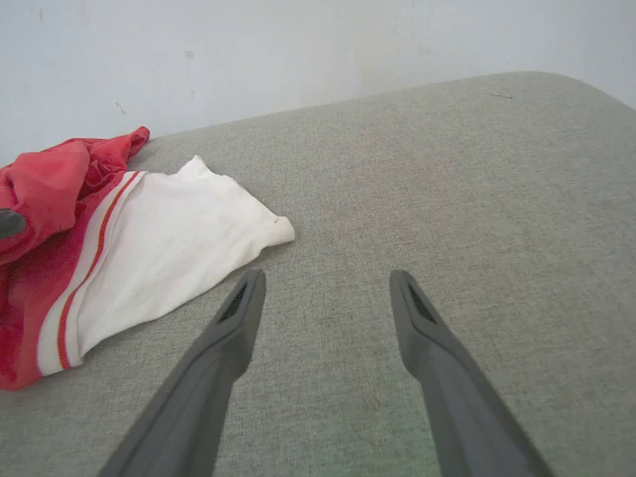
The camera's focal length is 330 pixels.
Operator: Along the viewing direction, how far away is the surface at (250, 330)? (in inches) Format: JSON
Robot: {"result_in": 3.5}
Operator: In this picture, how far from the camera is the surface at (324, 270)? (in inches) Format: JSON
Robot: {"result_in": 6.9}
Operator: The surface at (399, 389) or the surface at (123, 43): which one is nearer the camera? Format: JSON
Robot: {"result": "surface at (399, 389)"}
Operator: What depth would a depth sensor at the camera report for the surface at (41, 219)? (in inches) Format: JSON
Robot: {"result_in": 7.2}
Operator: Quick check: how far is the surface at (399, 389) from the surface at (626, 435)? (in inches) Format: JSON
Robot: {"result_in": 3.2}
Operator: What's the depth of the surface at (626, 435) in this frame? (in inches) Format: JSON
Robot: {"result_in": 4.3}
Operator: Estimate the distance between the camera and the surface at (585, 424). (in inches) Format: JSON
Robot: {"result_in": 4.4}
